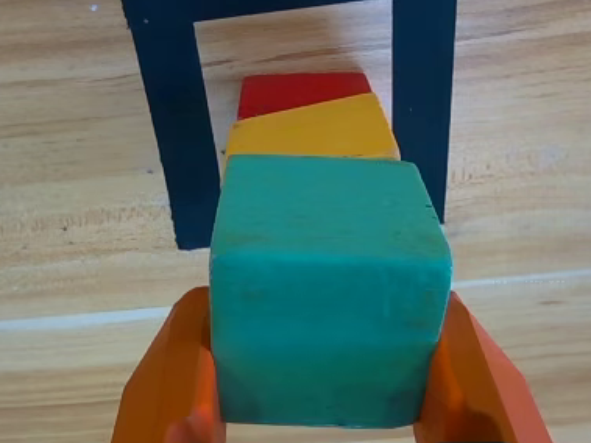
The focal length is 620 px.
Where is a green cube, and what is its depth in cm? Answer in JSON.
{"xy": [326, 290], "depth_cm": 10.2}
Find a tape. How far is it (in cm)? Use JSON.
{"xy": [169, 127], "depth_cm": 21.1}
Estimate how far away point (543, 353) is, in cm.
26.9
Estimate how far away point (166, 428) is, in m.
0.095
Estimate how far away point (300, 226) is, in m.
0.105
